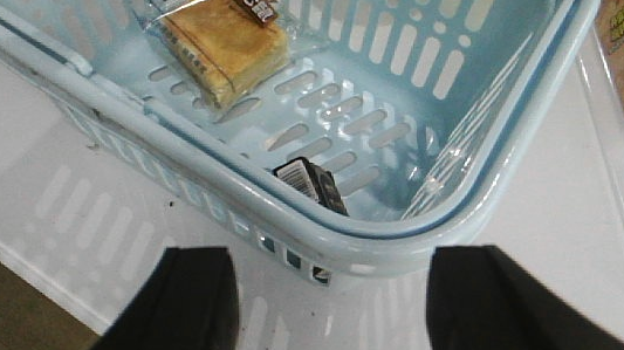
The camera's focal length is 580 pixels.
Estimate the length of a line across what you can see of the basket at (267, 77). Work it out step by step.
Physical size ≈ 23.7 cm
Opposite edges: (26, 77), (562, 77)
Apparent size = 562 − 26 = 536 px
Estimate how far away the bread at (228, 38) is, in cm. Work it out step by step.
Physical size ≈ 6.2 cm
Opposite edges: (186, 69), (254, 20)
Apparent size = √((254 − 186)² + (69 − 20)²) = 84 px
Depth = focal length × physical size ÷ apparent size = 580 × 6.2 ÷ 84 = 42.8 cm
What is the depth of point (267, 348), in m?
0.37
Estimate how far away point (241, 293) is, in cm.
38.7
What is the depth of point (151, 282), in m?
0.10
